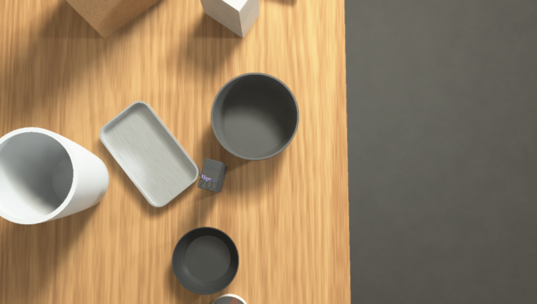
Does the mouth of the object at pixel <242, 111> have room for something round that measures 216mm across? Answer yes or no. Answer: no
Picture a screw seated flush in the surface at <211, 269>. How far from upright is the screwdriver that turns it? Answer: 0°
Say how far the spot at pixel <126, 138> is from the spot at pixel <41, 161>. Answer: 104mm
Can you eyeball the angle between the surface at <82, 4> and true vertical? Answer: 0°
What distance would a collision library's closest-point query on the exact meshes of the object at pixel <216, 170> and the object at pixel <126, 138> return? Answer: 11mm
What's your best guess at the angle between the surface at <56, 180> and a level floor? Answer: 2°
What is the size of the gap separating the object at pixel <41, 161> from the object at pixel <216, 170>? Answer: 115mm
